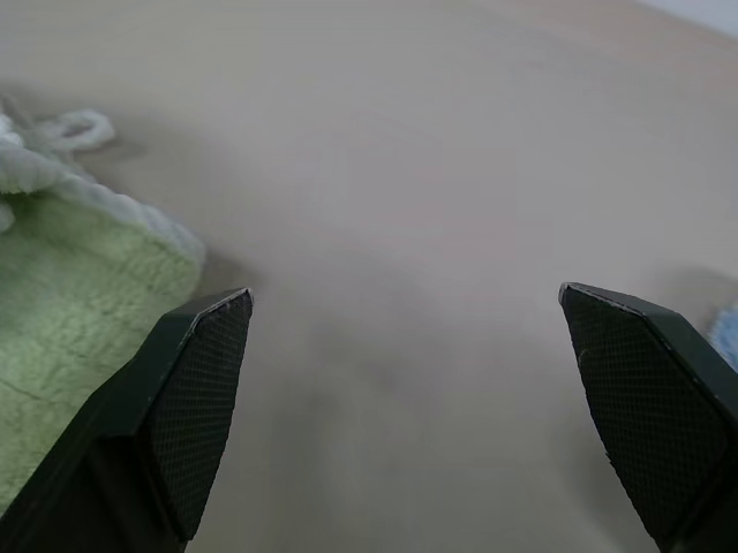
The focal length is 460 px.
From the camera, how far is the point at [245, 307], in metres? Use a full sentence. In camera coordinates, the point at [245, 307] has a depth of 0.101 metres.
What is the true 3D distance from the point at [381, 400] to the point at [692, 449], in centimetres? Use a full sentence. The real-world distance between the point at [381, 400] and the point at [692, 449] is approximately 8.9 centimetres.
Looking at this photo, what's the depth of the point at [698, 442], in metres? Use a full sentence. The point at [698, 442] sits 0.061 metres from the camera.
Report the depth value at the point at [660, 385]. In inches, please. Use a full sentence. The camera is separated from the point at [660, 385] by 2.7 inches.
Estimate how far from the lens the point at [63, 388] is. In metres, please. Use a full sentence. The point at [63, 388] has a depth from the camera of 0.127 metres.
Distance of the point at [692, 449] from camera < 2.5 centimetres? no
